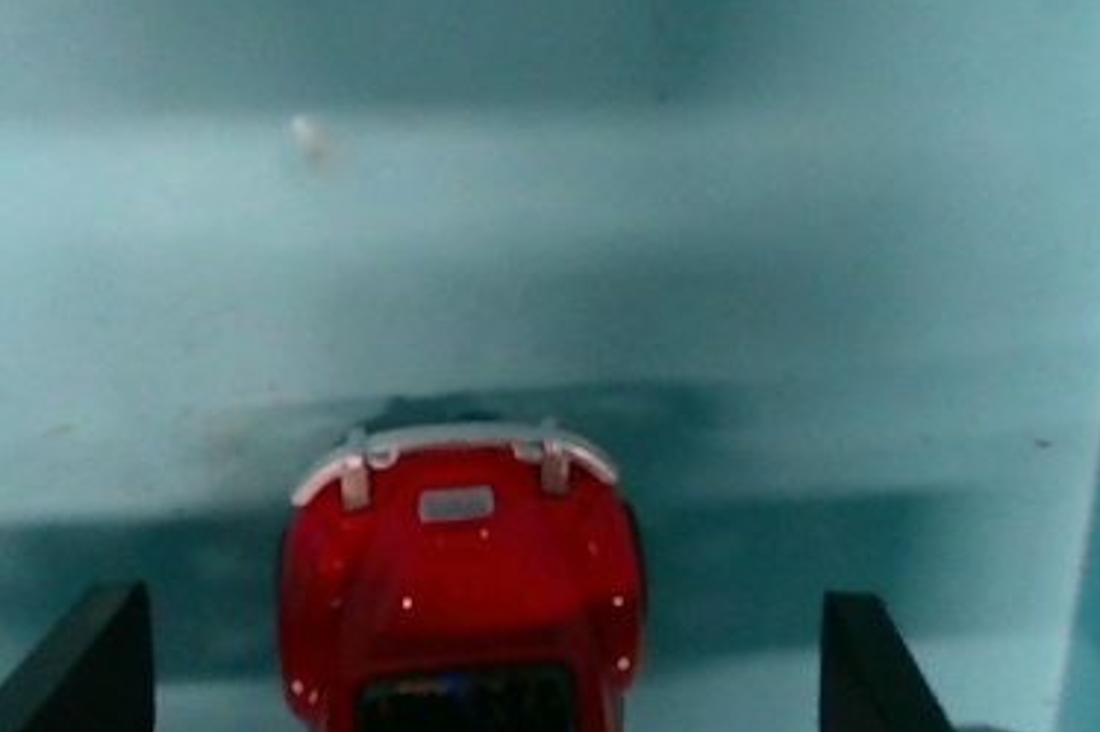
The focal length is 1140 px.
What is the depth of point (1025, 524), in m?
0.172
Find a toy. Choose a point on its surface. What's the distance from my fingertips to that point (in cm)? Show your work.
Where the fingertips would meet: pixel (496, 621), depth: about 16.4 cm
Toy: pixel (463, 557), depth: about 13.4 cm
Ahead = object depth - fingertip depth = 13.4 - 16.4 = -3.0 cm
Right of the fingertips: about -0.2 cm
Down from the fingertips: about -1.8 cm
Straight-line distance = sqrt(ahead^2 + right^2 + down^2) = sqrt((-3.0)^2 + (-0.2)^2 + (-1.8)^2) = 3.5 cm
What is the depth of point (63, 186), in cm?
13.9
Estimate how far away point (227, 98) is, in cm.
13.8
